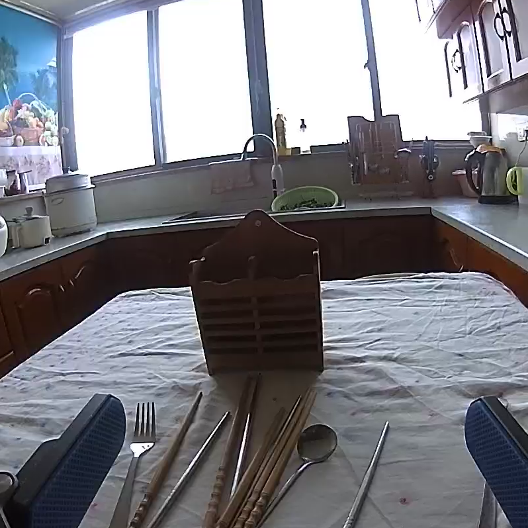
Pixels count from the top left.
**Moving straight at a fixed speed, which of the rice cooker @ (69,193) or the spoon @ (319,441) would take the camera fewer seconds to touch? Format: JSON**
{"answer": "the spoon"}

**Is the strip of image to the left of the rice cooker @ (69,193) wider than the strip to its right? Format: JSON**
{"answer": "no"}

